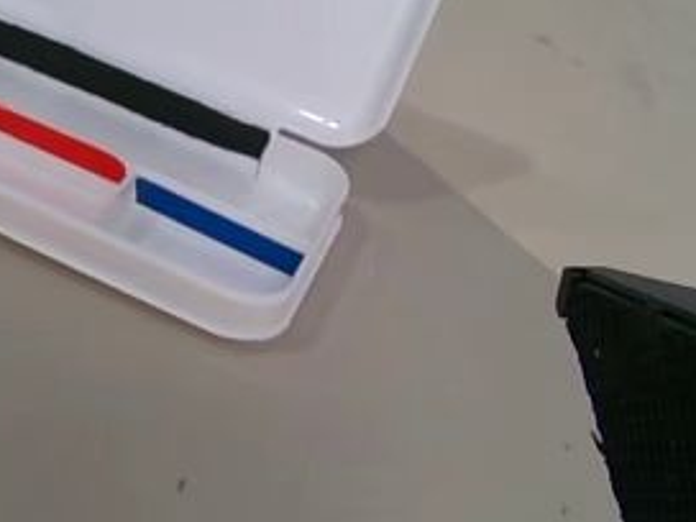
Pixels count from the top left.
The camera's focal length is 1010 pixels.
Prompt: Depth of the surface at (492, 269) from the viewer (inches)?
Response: 14.2 in.

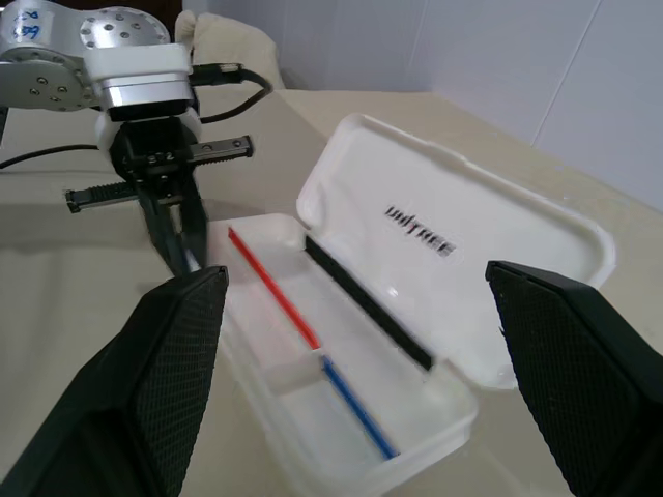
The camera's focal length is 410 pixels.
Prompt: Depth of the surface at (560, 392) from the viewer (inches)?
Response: 2.8 in.

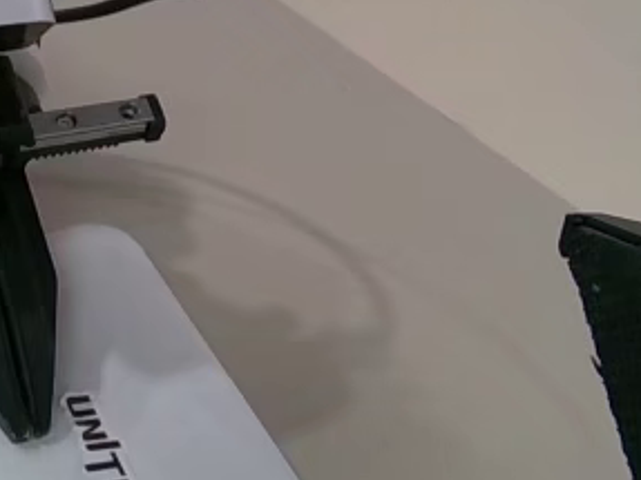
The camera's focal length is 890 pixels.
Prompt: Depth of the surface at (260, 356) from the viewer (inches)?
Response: 11.5 in.

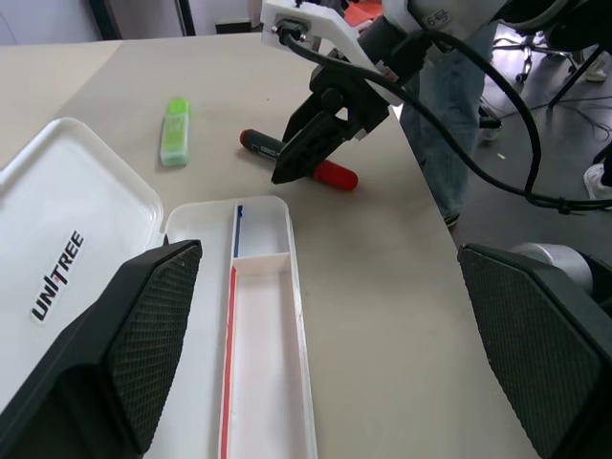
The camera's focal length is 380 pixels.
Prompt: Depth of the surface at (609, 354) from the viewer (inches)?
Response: 2.2 in.

